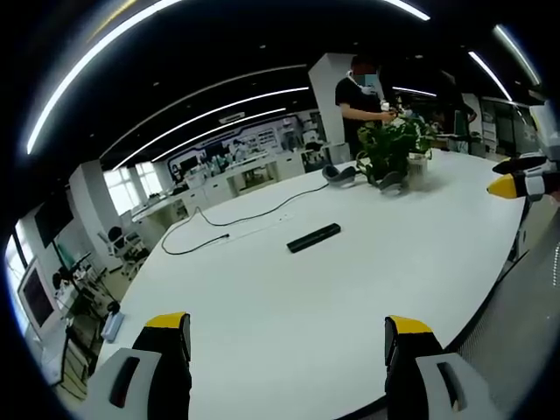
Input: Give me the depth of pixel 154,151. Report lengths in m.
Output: 3.685 meters
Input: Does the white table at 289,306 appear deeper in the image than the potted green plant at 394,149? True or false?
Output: false
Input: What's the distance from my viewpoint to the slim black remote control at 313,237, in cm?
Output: 47.7 centimeters
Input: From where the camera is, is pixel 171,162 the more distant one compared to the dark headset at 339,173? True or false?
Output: true
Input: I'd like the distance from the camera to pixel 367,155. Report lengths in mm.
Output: 692 millimeters
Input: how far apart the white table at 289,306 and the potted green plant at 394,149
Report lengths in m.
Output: 0.643 meters
